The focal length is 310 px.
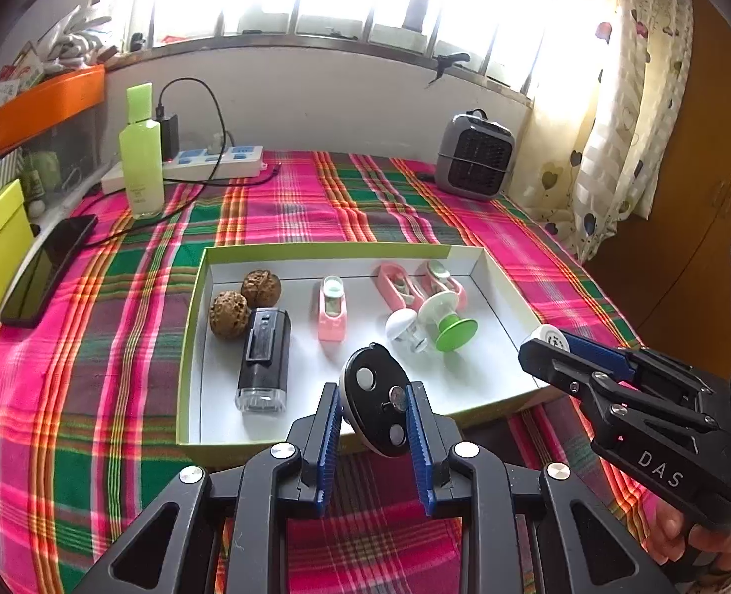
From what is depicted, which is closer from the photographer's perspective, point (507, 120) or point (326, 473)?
point (326, 473)

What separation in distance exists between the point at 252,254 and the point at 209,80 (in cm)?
46.6

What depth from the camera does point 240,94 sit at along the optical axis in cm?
44.8

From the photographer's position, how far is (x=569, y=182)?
2.052 feet

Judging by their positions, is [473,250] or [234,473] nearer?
[234,473]

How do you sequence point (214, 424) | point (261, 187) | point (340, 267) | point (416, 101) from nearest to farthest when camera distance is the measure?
1. point (214, 424)
2. point (340, 267)
3. point (261, 187)
4. point (416, 101)

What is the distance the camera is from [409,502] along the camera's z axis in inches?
5.40

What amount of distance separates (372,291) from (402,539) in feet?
0.601

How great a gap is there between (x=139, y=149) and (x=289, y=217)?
192 mm

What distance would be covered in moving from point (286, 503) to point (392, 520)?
99 mm

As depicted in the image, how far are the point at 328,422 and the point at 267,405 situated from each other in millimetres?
71

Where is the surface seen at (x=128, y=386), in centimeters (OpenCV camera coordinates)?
(-15.4, 5.5, 14.8)

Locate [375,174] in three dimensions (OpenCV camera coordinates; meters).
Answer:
(0.016, -0.196, 0.460)

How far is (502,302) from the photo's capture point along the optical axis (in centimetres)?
24.9

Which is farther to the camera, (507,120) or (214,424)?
(507,120)

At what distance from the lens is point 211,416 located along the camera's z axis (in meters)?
0.149

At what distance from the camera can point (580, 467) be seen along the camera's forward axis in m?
0.158

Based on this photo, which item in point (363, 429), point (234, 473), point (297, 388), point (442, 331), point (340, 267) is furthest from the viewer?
point (340, 267)

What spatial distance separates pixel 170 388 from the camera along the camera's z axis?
0.156 m

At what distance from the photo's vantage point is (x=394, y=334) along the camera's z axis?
7.97 inches

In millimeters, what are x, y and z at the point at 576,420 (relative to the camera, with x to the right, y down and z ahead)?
(170, 98, 189)

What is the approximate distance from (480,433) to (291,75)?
61.5 cm

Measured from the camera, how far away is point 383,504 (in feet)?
0.442
